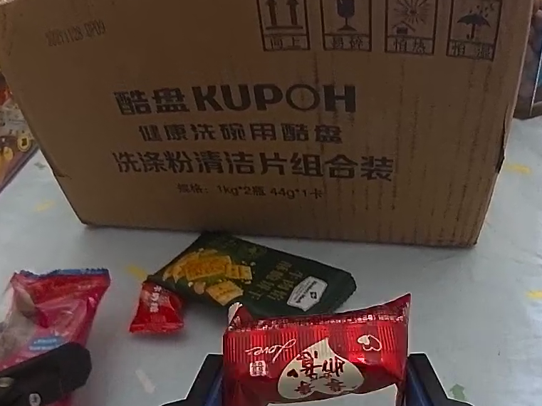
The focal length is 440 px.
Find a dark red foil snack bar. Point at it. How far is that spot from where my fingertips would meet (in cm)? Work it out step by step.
Where the fingertips would meet: pixel (318, 367), depth ≈ 12.9 cm
Dark red foil snack bar: pixel (317, 362), depth ≈ 10.1 cm
Ahead = object depth - fingertip depth = 10.1 - 12.9 = -2.8 cm
Right of the fingertips ≈ -0.1 cm
Down from the fingertips ≈ -0.9 cm
Straight-line distance = √(ahead² + right² + down²) = √((-2.8)² + (-0.1)² + (-0.9)²) = 2.9 cm
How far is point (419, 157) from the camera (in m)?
0.172
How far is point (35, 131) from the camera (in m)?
0.186
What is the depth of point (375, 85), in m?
0.149
